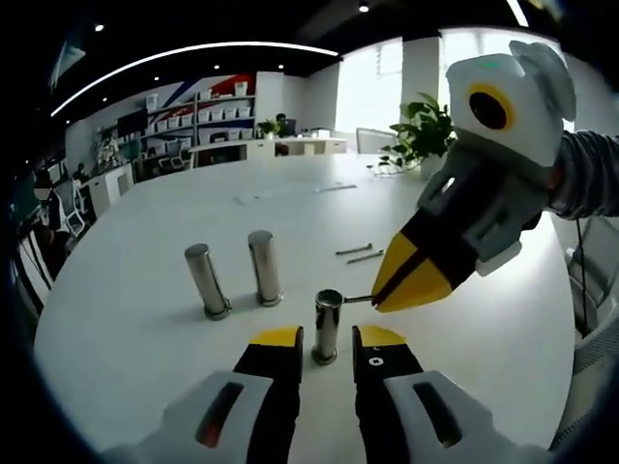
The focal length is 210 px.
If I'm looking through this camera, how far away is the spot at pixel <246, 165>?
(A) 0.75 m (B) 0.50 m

(A)

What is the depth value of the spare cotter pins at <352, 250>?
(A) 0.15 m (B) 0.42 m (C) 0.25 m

(C)

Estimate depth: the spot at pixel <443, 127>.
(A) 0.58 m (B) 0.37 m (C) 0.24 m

(A)

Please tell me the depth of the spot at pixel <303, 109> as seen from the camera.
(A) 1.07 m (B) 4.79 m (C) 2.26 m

(B)

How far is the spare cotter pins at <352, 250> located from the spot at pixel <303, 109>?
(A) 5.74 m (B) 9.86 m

(A)

